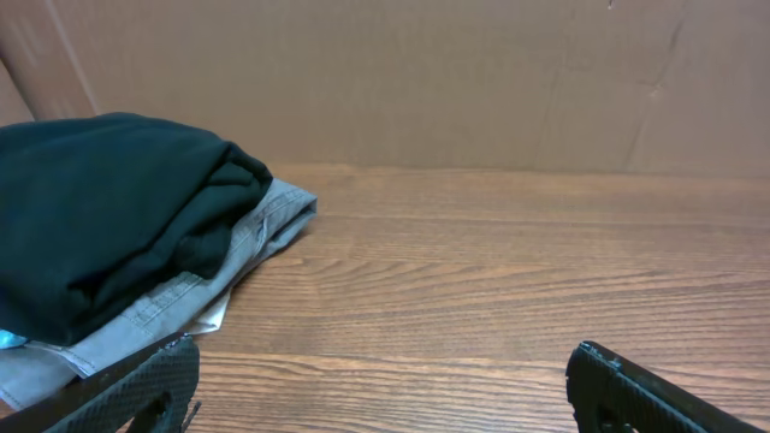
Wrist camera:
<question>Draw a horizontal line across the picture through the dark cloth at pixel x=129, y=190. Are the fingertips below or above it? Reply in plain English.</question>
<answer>The fingertips appear below the dark cloth at pixel x=129, y=190 in the picture.</answer>
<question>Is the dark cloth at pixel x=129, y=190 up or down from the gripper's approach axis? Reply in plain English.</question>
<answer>Move down.</answer>
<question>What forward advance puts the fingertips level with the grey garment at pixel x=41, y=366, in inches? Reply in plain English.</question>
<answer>4.3in forward.</answer>
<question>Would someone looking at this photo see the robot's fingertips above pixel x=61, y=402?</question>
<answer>Yes.</answer>
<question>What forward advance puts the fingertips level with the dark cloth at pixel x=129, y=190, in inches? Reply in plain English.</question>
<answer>7.1in forward.</answer>
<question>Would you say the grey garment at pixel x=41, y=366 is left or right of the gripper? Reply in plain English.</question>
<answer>The answer is left.</answer>
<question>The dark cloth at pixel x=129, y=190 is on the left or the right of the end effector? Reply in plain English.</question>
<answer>Left!</answer>
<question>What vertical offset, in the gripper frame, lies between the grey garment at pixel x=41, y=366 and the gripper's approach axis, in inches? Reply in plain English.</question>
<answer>Should be 4.9in down.</answer>
